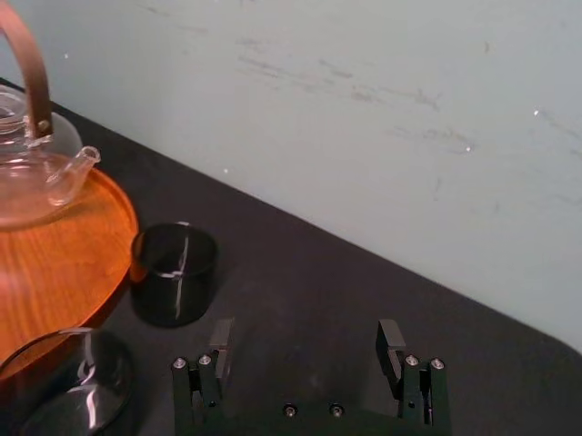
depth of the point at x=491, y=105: 33 cm
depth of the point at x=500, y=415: 29 cm
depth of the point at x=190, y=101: 46 cm
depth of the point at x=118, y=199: 39 cm
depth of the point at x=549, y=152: 33 cm
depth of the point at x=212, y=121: 46 cm
